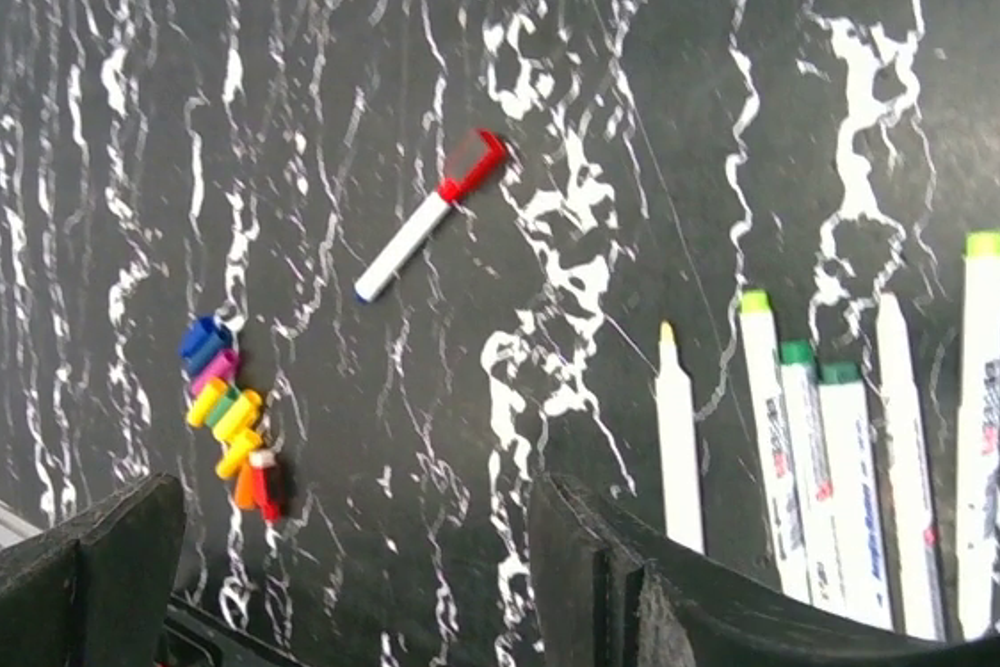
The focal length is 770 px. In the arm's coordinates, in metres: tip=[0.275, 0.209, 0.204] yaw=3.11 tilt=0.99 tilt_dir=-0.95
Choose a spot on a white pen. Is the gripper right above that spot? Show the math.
White pen: pixel (675, 386)
Going straight down, the gripper lands at: (706, 389)
Gap right in the image ≈ -0.010 m
Gap up in the image ≈ 0.001 m
Image right, in the arm's axes = (cos(yaw), sin(yaw)) = (cos(3.11), sin(3.11)) = (-1.000, 0.032)
Image up, in the arm's axes = (-sin(yaw), cos(yaw)) = (-0.032, -1.000)
Move = gap right * image right + gap up * image up = -0.010 * (-1.000, 0.032) + 0.001 * (-0.032, -1.000) = (0.010, -0.001) m
New position = tip + move = (0.275, 0.209) + (0.010, -0.001) = (0.285, 0.208) m
Length of the move = sqrt(0.010^2 + (-0.001)^2) = 0.010 m
Lined up (within 0.02 m)? 0.010 < 0.02, so yes
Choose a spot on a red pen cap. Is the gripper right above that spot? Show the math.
Red pen cap: pixel (475, 155)
Going straight down, the gripper lands at: (706, 389)
Gap right in the image ≈ -0.098 m
Gap up in the image ≈ 0.094 m
Image right, in the arm's axes = (cos(yaw), sin(yaw)) = (cos(3.11), sin(3.11)) = (-1.000, 0.032)
Image up, in the arm's axes = (-sin(yaw), cos(yaw)) = (-0.032, -1.000)
Move = gap right * image right + gap up * image up = -0.098 * (-1.000, 0.032) + 0.094 * (-0.032, -1.000) = (0.095, -0.097) m
New position = tip + move = (0.275, 0.209) + (0.095, -0.097) = (0.370, 0.112) m
Length of the move = sqrt(0.095^2 + (-0.097)^2) = 0.136 m
Lined up (within 0.02 m)? 0.136 >= 0.02, so no
